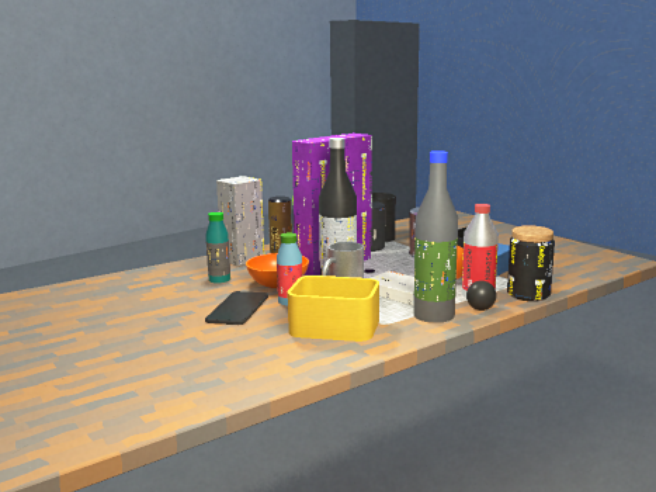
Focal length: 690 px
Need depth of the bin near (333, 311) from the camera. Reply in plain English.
Roughly 1.15 metres from the viewpoint.
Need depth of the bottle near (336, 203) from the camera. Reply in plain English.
Roughly 1.35 metres from the viewpoint.
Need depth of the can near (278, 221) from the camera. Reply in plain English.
Roughly 1.62 metres from the viewpoint.
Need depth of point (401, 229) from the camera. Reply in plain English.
Roughly 1.87 metres from the viewpoint.
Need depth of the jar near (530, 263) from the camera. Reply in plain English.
Roughly 1.29 metres from the viewpoint.
